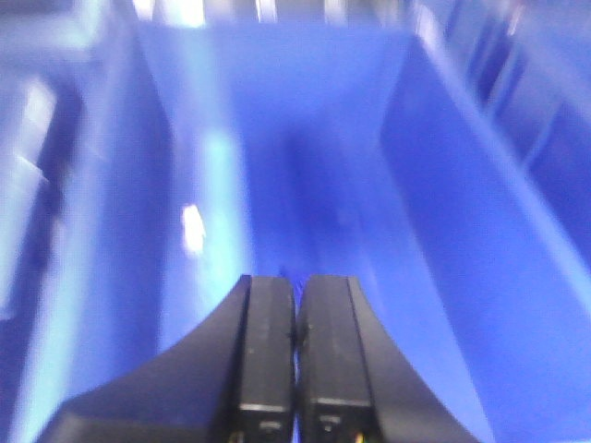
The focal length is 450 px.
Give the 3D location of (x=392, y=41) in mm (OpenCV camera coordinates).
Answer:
(130, -193, 545)

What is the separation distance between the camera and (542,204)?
0.349 m

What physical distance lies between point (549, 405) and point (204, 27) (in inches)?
18.59

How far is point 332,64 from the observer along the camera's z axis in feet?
1.824

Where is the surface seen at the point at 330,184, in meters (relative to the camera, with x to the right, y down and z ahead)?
(0.060, -0.024, 0.587)

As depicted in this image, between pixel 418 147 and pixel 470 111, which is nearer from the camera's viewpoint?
pixel 470 111

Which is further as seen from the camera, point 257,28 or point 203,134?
point 203,134

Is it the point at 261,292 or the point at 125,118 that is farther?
the point at 125,118

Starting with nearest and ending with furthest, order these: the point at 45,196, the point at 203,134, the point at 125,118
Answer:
the point at 45,196, the point at 125,118, the point at 203,134

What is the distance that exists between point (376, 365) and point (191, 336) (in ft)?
0.114

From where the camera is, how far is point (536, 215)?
0.344 m

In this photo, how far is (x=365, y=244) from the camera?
0.523 metres

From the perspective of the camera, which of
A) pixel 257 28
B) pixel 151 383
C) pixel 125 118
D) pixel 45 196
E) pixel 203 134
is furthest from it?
pixel 203 134

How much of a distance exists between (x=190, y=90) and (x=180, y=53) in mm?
48

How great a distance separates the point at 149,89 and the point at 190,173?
0.374 feet

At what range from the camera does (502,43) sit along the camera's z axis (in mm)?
571

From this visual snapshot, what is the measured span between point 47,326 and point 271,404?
0.218 metres

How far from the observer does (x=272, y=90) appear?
572 millimetres

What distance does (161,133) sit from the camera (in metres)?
0.573

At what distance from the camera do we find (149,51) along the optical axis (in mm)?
512

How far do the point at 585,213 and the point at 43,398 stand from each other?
0.480 m

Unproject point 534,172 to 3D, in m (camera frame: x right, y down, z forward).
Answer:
(0.284, -0.035, 0.521)

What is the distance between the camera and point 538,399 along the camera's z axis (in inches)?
13.28
